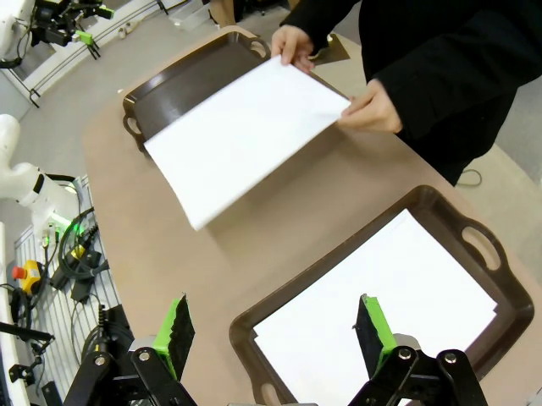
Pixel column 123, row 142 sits 70.8 cm from the camera.
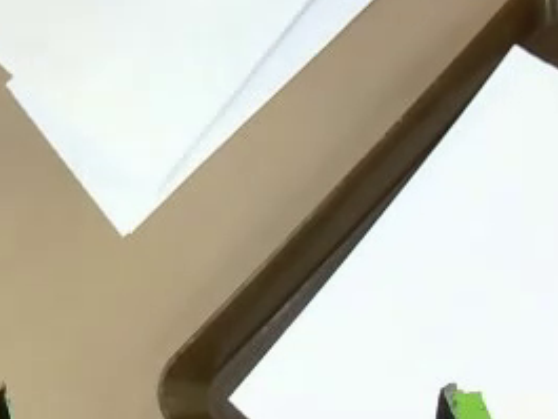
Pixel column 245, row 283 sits 46.4 cm from the camera.
